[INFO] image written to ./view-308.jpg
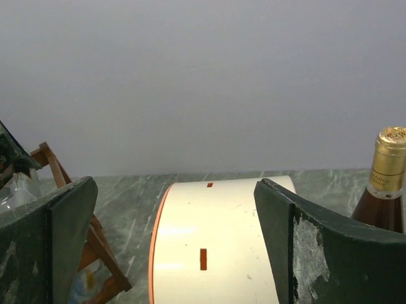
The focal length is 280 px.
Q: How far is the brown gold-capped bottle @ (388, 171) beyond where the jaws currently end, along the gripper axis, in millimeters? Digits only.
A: 76
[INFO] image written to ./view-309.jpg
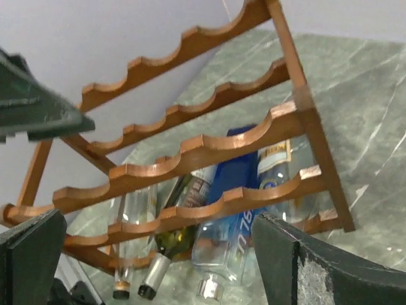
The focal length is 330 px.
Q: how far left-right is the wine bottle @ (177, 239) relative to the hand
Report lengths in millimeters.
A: right by 16
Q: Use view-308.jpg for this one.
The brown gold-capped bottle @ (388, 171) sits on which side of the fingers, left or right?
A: right
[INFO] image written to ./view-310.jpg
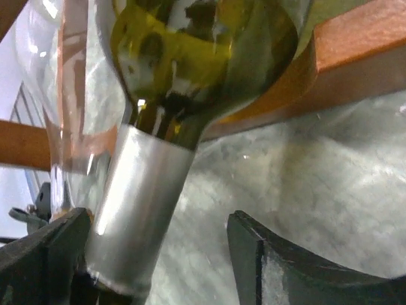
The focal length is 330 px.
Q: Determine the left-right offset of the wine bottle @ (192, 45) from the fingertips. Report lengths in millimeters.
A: right by 12
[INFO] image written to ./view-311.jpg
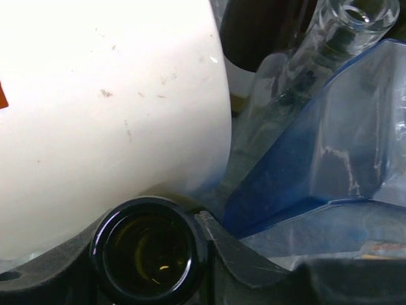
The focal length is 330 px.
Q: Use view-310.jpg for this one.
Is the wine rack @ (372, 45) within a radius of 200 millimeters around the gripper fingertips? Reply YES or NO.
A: YES.
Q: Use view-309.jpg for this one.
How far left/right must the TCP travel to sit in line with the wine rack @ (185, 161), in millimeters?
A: right by 20
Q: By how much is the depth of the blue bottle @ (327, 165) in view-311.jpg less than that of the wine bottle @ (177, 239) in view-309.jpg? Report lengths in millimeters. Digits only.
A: 410
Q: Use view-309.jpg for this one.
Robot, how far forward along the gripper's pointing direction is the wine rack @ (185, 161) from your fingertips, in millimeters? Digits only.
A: 153
